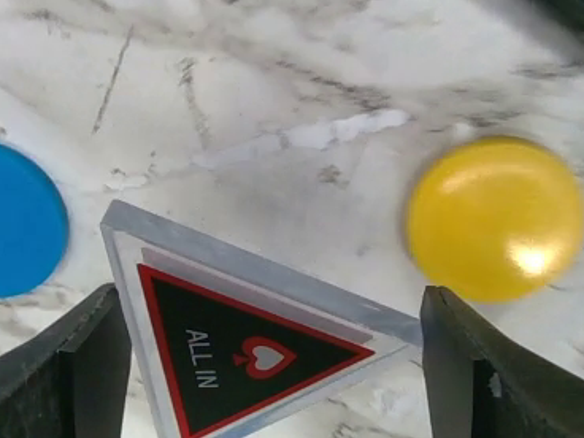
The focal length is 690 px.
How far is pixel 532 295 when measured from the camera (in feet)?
0.685

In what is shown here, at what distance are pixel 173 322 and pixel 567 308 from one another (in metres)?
0.130

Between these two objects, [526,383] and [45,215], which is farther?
[45,215]

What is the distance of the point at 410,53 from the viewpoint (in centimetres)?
18.0

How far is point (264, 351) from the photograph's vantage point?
0.467 feet

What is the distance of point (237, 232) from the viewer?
205mm

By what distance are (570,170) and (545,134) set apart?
0.041 ft

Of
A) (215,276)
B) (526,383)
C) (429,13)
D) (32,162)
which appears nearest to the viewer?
(526,383)

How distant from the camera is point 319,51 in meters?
0.181

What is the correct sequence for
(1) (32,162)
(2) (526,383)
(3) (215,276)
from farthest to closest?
1. (1) (32,162)
2. (3) (215,276)
3. (2) (526,383)

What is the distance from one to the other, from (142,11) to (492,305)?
0.436ft

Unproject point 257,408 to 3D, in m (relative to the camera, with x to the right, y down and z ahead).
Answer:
(-0.007, 0.042, 0.152)

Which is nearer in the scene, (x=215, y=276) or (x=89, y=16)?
(x=215, y=276)

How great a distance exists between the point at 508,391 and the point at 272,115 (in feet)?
0.391

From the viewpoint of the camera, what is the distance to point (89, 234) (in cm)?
20.9

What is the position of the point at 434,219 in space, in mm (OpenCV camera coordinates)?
(40, 0, 195)

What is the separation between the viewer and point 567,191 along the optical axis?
189 mm

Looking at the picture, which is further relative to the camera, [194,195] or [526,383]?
[194,195]

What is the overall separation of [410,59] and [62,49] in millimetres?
93

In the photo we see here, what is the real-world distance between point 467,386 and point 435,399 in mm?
28

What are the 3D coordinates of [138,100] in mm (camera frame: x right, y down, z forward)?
(-42, -33, 190)

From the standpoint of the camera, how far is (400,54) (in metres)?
0.180

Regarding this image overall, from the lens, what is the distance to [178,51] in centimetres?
18.3
